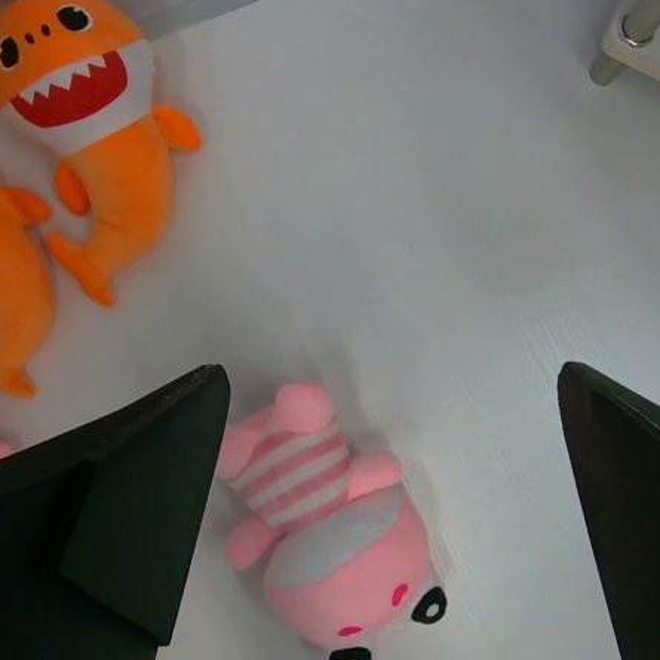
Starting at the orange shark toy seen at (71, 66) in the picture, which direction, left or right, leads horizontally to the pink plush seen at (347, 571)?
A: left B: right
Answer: B
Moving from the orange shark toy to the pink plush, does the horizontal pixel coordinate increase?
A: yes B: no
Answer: A
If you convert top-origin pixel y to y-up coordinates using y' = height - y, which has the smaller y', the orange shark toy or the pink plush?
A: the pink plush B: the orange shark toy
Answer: A
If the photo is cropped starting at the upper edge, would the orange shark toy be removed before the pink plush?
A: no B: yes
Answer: B
